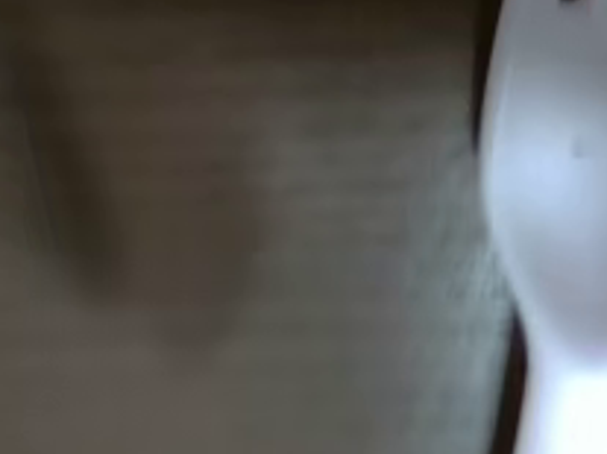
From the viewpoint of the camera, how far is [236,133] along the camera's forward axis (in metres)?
0.098

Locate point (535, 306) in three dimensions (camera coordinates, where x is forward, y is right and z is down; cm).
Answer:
(10.2, 2.5, 0.9)

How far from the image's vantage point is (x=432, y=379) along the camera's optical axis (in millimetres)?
110

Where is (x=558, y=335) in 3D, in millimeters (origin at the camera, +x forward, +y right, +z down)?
(103, 28, 12)

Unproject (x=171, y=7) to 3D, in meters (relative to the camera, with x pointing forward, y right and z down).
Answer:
(0.092, -0.012, -0.021)

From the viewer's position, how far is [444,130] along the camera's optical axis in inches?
3.70

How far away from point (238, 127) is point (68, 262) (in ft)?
0.087

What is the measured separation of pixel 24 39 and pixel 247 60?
22 mm

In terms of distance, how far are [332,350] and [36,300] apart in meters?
0.034

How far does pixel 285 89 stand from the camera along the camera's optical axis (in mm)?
94

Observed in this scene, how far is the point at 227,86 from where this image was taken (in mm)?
95

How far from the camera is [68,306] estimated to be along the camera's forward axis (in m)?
0.112

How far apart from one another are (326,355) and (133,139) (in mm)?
33

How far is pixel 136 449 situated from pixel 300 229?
40mm

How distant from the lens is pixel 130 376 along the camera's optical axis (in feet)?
0.382

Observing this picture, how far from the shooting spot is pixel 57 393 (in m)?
0.119

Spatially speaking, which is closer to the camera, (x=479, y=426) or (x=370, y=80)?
(x=370, y=80)

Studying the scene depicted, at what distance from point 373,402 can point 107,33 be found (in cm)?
5.2

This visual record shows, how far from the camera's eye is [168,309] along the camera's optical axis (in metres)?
0.110
